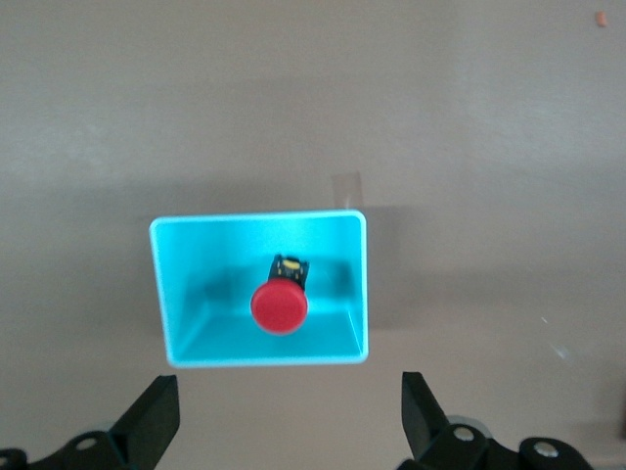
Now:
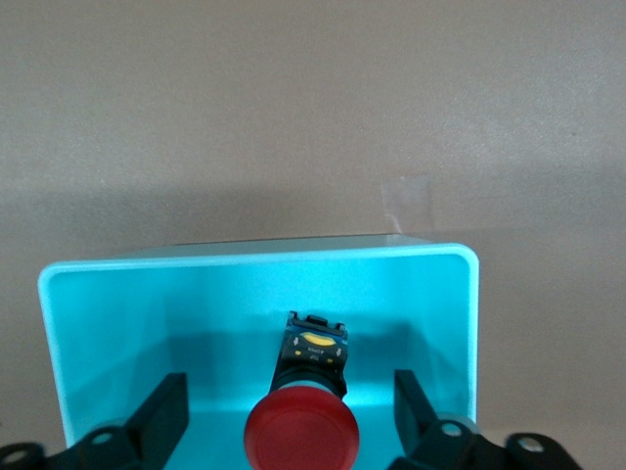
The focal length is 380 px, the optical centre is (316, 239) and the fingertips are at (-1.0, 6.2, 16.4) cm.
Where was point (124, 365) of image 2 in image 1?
[183, 281]
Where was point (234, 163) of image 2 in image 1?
[243, 164]
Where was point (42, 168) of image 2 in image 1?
[128, 166]
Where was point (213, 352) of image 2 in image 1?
[230, 279]
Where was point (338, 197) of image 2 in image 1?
[306, 185]
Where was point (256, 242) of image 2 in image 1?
[256, 211]
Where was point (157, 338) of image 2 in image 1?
[198, 269]
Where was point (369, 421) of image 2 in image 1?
[321, 319]
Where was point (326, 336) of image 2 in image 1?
[295, 262]
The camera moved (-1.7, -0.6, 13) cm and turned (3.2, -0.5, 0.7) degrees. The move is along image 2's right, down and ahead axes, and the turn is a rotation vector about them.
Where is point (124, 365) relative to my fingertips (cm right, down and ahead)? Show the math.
Same point in image 1: (183, 281)
Lens distortion: small
With the camera's turn undone = (183, 281) rotated by (-3.2, 0.5, -0.7) degrees = (186, 304)
Shift in x = 186 - 124 = 62 px
Pixels from centre = 186 - 316 = -130 px
Depth = (focal length * move right - pixels from centre * move ahead) / shift = (380 * (-1.7) - (-130) * 13) / 62 = (-646 - (-1690)) / 62 = 1044 / 62 = 16.8 cm
Right of the camera = (x - centre x) * depth / focal length = (124 - 316) * 16.8 / 380 = -8.5 cm
Down from the camera = (y - centre y) * depth / focal length = (365 - 239) * 16.8 / 380 = 5.6 cm
Offset = (right, down, depth) - fingertips = (-8.5, 5.6, 16.8) - (-1.0, 6.2, 16.4) = (-7.5, -0.6, 0.4) cm
If I closed now, would that point be between the fingertips? no
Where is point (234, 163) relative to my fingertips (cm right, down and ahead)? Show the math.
Same point in image 1: (243, 164)
Lens distortion: small
With the camera's turn undone = (243, 164) rotated by (-3.2, 0.5, -0.7) degrees = (246, 187)
Shift in y = 187 - 163 = 24 px
Pixels from centre = 187 - 239 = -52 px
Depth = (focal length * move down - pixels from centre * move ahead) / shift = (380 * (-0.6) - (-52) * 13) / 24 = (-228 - (-676)) / 24 = 448 / 24 = 18.7 cm
Right of the camera = (x - centre x) * depth / focal length = (234 - 316) * 18.7 / 380 = -4.0 cm
Down from the camera = (y - centre y) * depth / focal length = (163 - 239) * 18.7 / 380 = -3.7 cm
Offset = (right, down, depth) - fingertips = (-4.0, -3.7, 18.7) - (-1.0, 6.2, 16.4) = (-3.0, -9.9, 2.3) cm
If I closed now, would that point be between the fingertips? no
